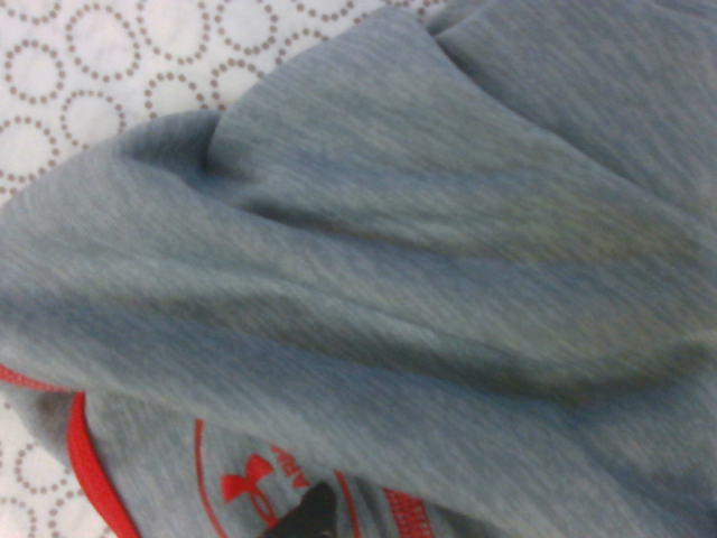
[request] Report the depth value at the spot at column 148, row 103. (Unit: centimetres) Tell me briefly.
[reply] 13.8 cm from the camera.
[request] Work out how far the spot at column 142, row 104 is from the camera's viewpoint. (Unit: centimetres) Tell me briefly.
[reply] 13.7 cm or so.
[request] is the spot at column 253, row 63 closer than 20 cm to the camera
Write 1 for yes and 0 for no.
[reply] 1
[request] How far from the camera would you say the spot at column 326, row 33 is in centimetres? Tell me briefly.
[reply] Estimated at 13.7 cm.
